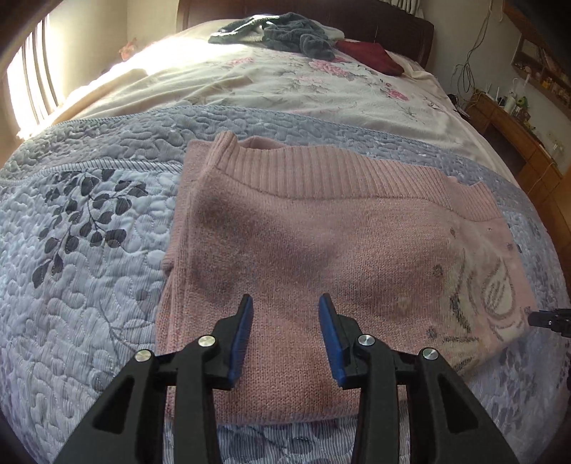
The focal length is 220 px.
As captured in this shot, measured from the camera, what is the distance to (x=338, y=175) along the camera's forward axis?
0.212 m

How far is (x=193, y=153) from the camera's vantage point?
208 millimetres

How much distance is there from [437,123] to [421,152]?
28.8 cm

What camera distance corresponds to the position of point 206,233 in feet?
0.487

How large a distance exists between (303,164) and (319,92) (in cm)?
36.3

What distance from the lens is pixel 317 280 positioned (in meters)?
0.167

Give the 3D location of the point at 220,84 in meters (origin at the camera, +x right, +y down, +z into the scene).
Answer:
(-0.133, -0.322, 0.346)

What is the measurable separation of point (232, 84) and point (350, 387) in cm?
51.2

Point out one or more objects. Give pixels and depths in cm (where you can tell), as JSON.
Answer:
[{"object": "grey-blue quilt", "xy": [89, 250]}, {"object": "pink knitted sweater", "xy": [321, 243], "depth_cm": 17.7}, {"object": "floral sheet", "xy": [285, 89], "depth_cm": 41.0}, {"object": "dark red garment", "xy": [371, 53]}]

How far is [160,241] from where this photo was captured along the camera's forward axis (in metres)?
0.171

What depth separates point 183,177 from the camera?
0.653 ft

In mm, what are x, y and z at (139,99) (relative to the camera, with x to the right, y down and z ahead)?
(-301, -296, 301)

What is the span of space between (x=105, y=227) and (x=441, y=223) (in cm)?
33.2

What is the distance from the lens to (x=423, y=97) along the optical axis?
61.2cm

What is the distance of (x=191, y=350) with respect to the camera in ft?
0.227

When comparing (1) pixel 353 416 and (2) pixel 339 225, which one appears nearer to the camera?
(1) pixel 353 416

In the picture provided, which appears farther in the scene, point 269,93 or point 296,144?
point 269,93

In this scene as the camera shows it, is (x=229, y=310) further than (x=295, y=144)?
No
